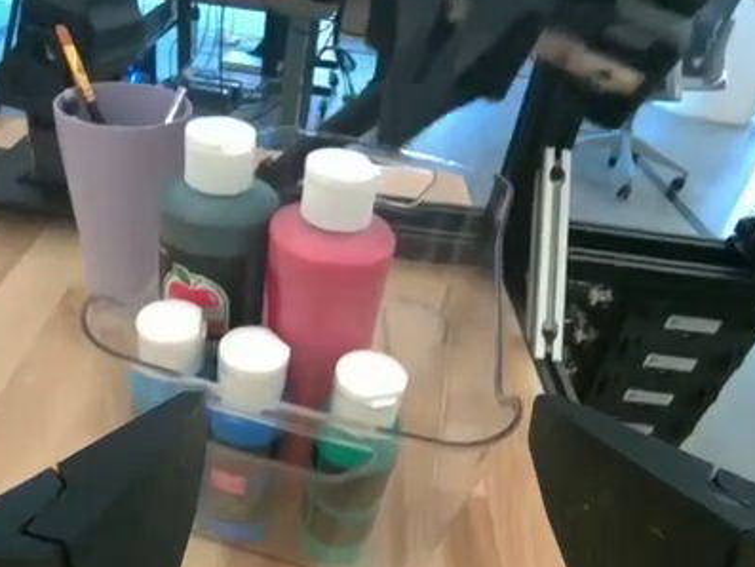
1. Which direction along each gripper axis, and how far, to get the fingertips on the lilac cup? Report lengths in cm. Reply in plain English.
It's 11.8 cm left, 1.2 cm up and 24.0 cm forward.
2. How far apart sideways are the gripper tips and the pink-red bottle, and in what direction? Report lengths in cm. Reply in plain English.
Something like 0.6 cm left.
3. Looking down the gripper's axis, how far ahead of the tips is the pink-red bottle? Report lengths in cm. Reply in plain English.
12.1 cm ahead.
